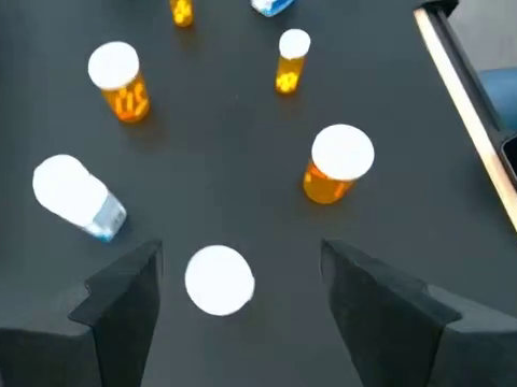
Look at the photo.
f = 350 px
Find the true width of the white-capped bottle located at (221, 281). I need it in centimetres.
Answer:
4.5 cm.
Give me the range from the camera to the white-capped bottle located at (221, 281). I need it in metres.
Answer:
0.238 m.
